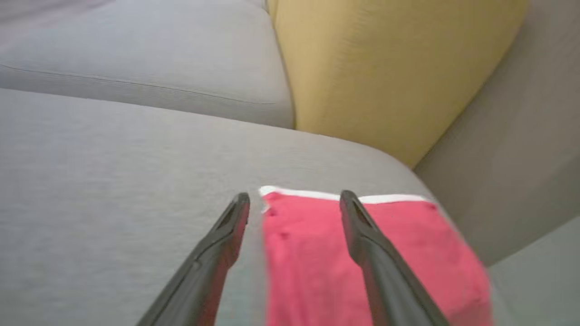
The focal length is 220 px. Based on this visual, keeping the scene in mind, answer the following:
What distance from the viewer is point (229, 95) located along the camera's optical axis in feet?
1.418

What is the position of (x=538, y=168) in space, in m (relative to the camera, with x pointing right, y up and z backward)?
(0.382, 0.020, -0.327)

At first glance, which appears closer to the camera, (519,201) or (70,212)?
(70,212)

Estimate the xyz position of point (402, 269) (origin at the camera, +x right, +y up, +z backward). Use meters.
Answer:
(0.033, -0.026, -0.066)

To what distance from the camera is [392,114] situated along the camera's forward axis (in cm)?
41.5

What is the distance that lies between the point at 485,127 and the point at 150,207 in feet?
1.779

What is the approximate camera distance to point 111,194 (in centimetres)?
17.2

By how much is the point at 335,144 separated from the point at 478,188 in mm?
299

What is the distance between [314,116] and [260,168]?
245mm

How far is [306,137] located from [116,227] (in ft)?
0.834

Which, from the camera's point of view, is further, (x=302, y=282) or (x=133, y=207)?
(x=133, y=207)

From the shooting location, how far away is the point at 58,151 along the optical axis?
7.55 inches

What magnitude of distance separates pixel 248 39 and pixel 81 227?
29.04 inches

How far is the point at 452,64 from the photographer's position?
0.363m

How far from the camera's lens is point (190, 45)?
517mm

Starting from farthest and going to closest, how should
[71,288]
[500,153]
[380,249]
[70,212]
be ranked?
[500,153]
[70,212]
[71,288]
[380,249]

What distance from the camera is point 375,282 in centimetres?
6.6

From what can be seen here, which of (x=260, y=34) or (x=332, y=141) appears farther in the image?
(x=260, y=34)

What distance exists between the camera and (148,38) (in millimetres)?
487

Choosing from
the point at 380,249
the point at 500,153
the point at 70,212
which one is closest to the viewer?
the point at 380,249

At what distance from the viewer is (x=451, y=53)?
1.143ft

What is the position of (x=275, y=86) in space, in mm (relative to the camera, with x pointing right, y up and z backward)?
(-35, 224, -524)

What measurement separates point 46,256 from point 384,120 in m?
0.470
